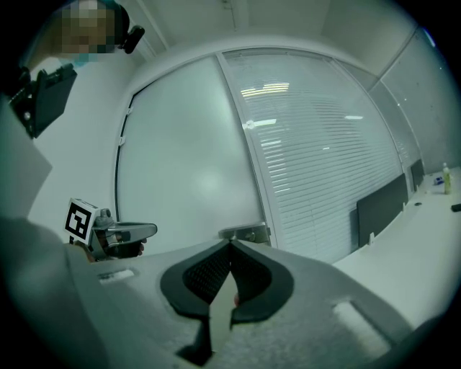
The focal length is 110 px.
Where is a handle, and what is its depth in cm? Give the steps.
Location: (245, 232)
Edges: (218, 232), (269, 232)
Span in the image = 269 - 218 = 51 px
Physical span ≈ 17.2 cm
Depth = focal length * physical span / span in the image = 110 * 17.2 / 51 = 37.1 cm
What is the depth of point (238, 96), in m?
0.48
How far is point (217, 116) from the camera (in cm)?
49.0
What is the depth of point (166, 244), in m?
0.44
